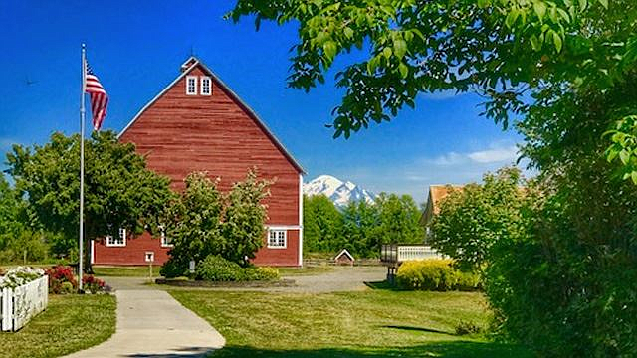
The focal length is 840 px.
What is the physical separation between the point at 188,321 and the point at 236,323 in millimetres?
1047

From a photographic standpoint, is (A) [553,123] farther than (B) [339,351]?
No

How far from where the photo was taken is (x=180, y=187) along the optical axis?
5184cm

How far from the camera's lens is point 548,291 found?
24.7 ft

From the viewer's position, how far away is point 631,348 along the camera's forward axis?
21.4 feet

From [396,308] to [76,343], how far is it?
13.5 meters

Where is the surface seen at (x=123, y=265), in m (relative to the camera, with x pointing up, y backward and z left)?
(-5.31, -51.62, 12.00)

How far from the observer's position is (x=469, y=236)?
59.2 feet

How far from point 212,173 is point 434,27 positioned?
45.6m

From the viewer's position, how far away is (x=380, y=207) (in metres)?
70.8

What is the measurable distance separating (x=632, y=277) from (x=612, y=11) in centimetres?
211

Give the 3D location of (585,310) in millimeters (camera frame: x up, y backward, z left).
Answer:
(-1110, -7047, -2250)

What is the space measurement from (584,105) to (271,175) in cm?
4626

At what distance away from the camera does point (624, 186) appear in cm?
712

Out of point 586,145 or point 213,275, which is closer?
point 586,145

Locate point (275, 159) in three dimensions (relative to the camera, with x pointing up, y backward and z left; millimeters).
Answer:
(1240, -53469, 2766)

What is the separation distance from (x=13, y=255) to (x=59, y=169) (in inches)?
1082

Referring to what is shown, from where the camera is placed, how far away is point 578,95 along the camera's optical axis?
23.9 ft

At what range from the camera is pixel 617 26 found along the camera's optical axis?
675 centimetres

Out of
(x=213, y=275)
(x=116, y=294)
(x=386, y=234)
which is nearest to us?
(x=116, y=294)

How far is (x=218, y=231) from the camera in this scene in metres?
33.9

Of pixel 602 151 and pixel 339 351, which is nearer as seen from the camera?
pixel 602 151

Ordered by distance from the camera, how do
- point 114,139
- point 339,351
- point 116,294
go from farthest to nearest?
point 114,139 → point 116,294 → point 339,351
